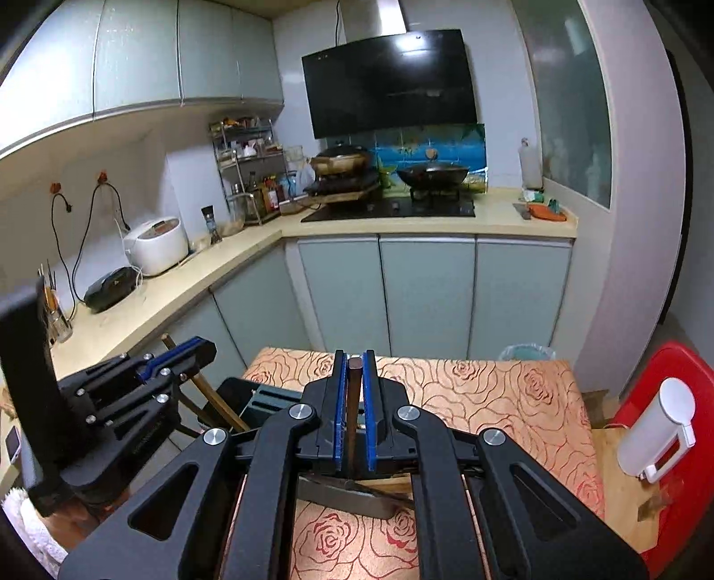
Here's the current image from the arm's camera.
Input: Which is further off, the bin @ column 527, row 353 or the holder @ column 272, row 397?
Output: The bin is further.
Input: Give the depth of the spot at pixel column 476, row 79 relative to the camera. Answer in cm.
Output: Somewhere near 95.8 cm.
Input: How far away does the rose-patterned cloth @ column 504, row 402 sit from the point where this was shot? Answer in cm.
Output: Roughly 37.4 cm.
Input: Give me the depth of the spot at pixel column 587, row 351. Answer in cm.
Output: 63.7 cm or so.
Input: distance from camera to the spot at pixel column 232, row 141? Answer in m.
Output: Looks like 1.135 m.
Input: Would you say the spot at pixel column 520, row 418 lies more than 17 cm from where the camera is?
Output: yep
